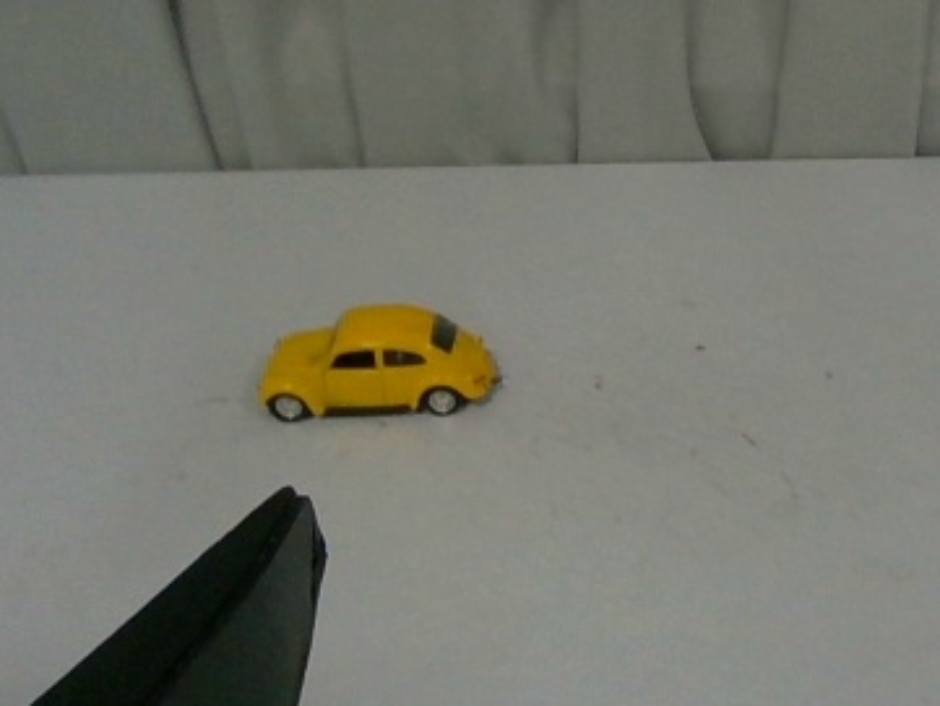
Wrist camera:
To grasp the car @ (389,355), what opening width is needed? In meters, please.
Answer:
approx. 0.049 m
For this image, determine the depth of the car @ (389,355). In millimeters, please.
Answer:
approx. 475 mm
